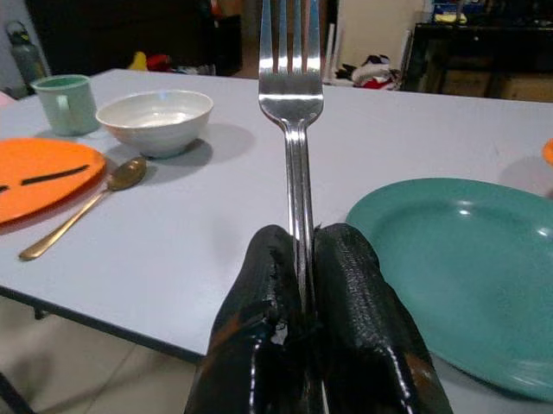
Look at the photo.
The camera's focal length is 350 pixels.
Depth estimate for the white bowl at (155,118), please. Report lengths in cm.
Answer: Estimated at 52.7 centimeters.
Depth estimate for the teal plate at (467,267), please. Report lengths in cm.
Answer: Estimated at 29.5 centimeters.
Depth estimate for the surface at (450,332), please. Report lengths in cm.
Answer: Estimated at 24.3 centimeters.
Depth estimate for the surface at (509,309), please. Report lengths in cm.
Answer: Estimated at 26.1 centimeters.
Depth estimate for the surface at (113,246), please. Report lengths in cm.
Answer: Estimated at 33.4 centimeters.
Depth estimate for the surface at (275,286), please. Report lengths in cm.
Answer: Estimated at 6.7 centimeters.
